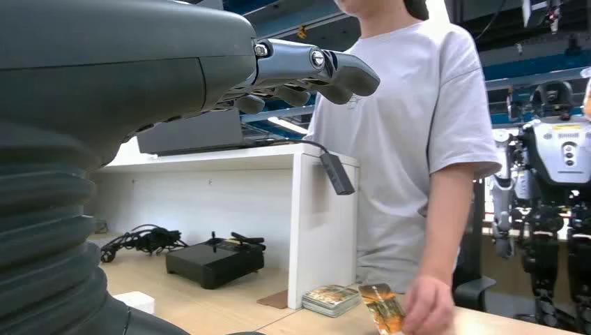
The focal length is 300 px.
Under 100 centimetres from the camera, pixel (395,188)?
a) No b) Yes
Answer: b
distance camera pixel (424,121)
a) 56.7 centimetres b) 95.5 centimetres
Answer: a
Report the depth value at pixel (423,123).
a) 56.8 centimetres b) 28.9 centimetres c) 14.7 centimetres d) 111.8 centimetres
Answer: a
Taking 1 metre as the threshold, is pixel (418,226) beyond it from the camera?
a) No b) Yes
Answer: a
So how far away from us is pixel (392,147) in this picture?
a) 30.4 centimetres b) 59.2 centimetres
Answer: b
